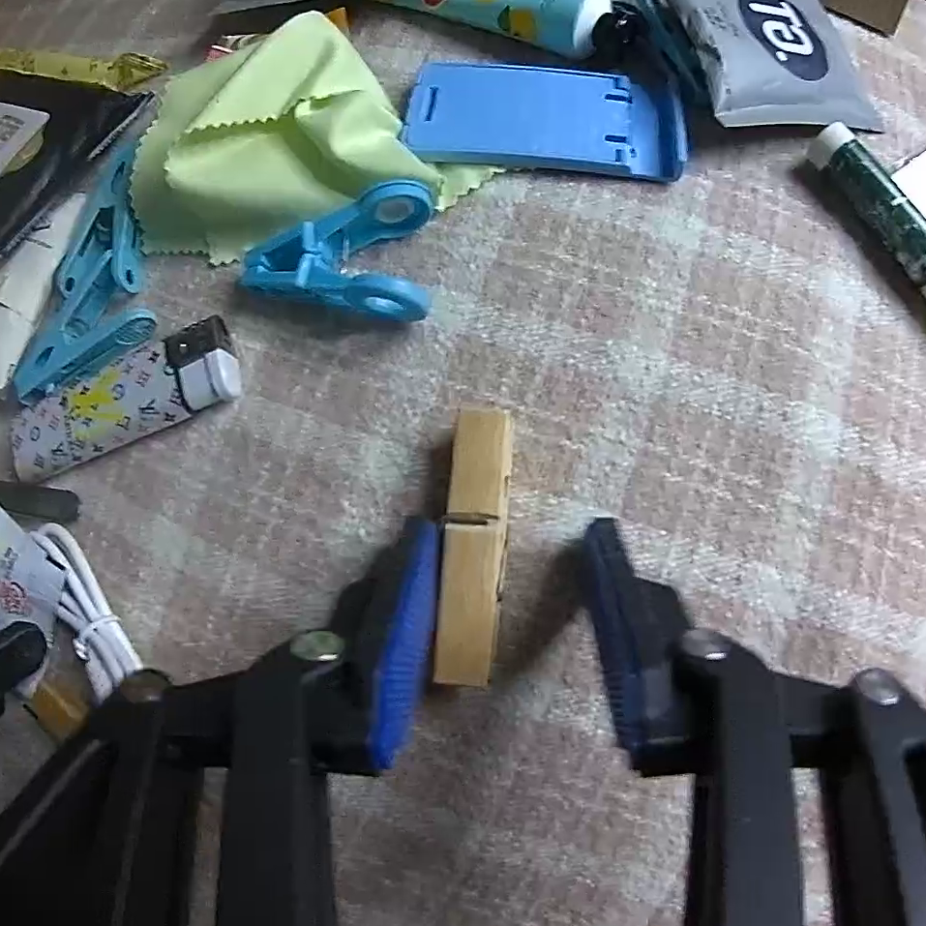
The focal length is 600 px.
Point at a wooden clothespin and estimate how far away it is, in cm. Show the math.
Location: (483, 437)
Edge pixels: (443, 544), (505, 549)
Size in pixels = √((505 − 443)² + (549 − 544)²) = 62 px
Real size ≈ 1.2 cm
Depth = focal length × real size / size in pixels = 600 × 1.2 / 62 = 11.6 cm
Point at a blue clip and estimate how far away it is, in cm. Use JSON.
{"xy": [300, 263], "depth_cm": 12.8}
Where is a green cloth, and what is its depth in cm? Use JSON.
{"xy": [262, 141], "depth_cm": 13.3}
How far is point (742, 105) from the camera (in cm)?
13.5
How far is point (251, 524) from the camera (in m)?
0.125
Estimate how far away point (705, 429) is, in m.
0.127
